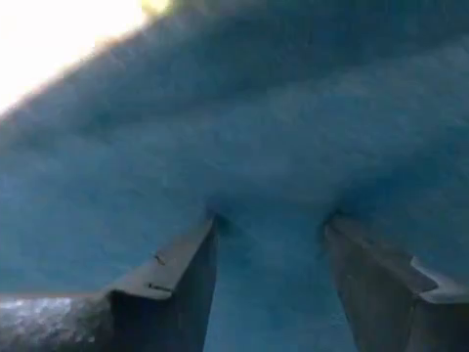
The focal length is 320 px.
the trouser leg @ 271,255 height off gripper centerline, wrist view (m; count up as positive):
-0.012
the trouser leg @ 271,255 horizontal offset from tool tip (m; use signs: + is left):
0.002
